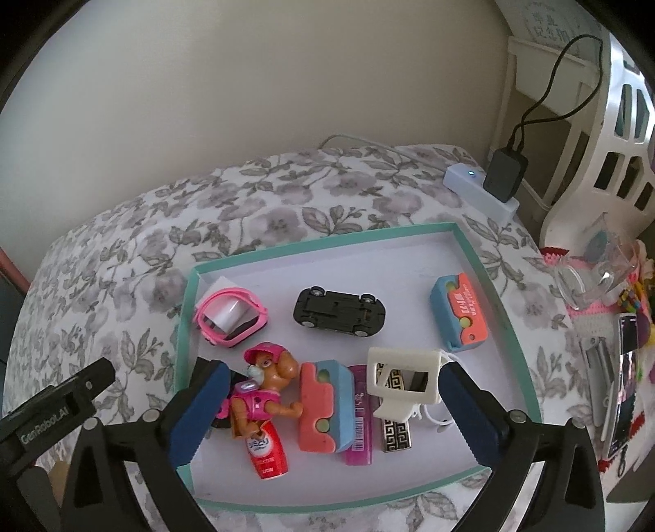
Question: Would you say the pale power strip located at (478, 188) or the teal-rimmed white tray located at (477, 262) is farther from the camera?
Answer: the pale power strip

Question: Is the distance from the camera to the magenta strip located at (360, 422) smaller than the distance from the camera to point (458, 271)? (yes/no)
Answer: yes

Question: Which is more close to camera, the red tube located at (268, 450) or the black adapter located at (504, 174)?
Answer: Pretty sure it's the red tube.

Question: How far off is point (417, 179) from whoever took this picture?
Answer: It's roughly 34.0 cm from the lens.

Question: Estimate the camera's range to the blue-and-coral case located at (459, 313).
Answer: About 19.7 cm from the camera.

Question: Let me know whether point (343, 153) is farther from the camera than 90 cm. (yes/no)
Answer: no

